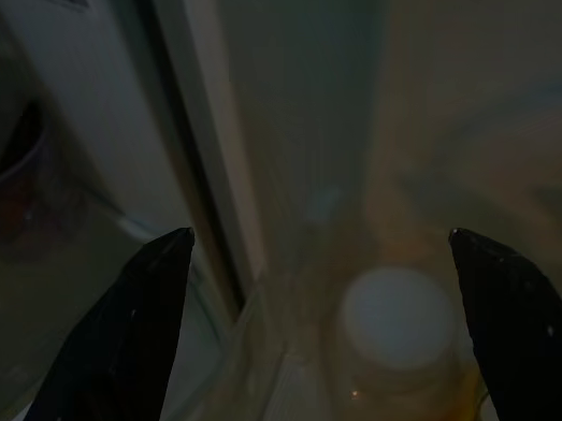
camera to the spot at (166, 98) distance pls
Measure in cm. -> 19.5 cm from the camera.
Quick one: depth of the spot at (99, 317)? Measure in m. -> About 0.077 m from the camera.
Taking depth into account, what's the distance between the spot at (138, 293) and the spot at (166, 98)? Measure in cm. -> ~13.5 cm
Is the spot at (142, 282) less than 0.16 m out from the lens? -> yes
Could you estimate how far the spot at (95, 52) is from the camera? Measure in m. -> The depth is 0.188 m.
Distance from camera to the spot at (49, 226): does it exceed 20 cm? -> yes
